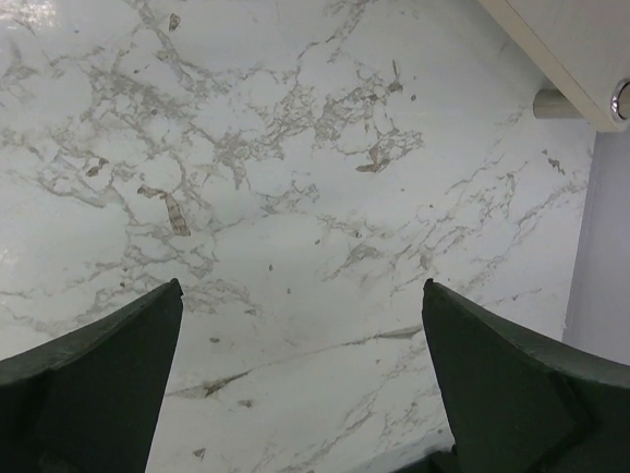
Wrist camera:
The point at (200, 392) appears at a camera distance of 28.2 centimeters.
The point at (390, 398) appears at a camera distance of 36.8 centimeters.
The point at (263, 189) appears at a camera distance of 27.0 centimeters.
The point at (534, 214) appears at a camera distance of 40.2 centimeters.
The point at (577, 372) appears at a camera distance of 7.5 centimeters.
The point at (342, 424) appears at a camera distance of 34.9 centimeters.
